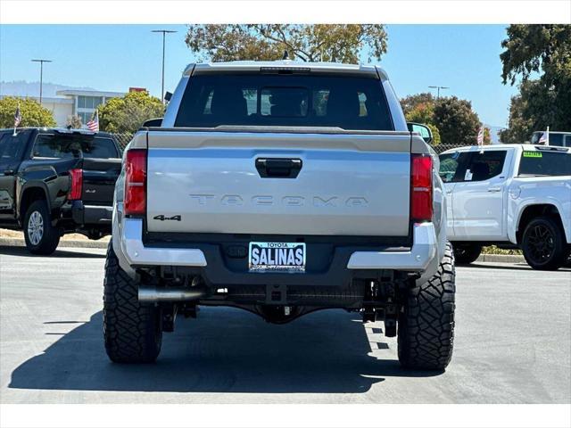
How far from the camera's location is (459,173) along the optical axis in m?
16.8

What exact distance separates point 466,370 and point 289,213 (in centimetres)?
201

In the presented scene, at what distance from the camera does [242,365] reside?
7578 millimetres

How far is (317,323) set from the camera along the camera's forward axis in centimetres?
977

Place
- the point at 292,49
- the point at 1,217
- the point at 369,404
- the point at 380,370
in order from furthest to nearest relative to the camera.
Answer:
the point at 292,49 → the point at 1,217 → the point at 380,370 → the point at 369,404

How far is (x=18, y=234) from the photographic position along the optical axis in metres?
20.6

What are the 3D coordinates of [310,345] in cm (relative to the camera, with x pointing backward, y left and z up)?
(-857, -21, -108)

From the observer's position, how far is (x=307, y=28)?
46.7 metres

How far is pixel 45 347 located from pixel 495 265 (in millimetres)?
11022

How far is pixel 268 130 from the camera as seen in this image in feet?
21.5

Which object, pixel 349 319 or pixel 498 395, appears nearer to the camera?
pixel 498 395

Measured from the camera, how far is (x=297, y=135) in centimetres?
649

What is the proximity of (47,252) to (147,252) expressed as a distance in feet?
33.4

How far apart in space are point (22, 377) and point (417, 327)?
8.72 ft

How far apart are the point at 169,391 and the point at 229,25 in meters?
43.5

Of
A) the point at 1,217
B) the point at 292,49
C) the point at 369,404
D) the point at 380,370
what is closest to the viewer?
the point at 369,404

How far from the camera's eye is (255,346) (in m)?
8.44

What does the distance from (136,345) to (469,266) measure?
10776mm

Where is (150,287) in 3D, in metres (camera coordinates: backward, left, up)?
(-6.65, 0.86, -0.47)

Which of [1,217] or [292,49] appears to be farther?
[292,49]

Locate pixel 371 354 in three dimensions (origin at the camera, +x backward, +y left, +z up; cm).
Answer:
(-816, -67, -110)

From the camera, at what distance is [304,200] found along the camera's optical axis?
21.1 ft

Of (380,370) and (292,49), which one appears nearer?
(380,370)
